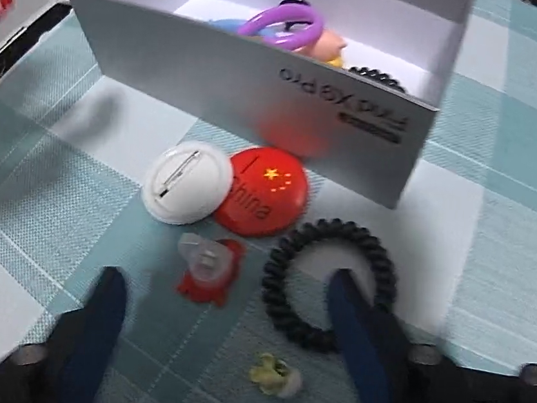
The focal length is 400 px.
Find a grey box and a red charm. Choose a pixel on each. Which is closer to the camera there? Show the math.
Grey box: pixel (400, 15), depth ≈ 18.4 cm
Red charm: pixel (267, 198), depth ≈ 16.1 cm
Depths: 16.1 < 18.4
Answer: red charm
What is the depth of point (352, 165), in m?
0.15
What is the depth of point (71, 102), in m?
0.22
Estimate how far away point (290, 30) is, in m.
0.23
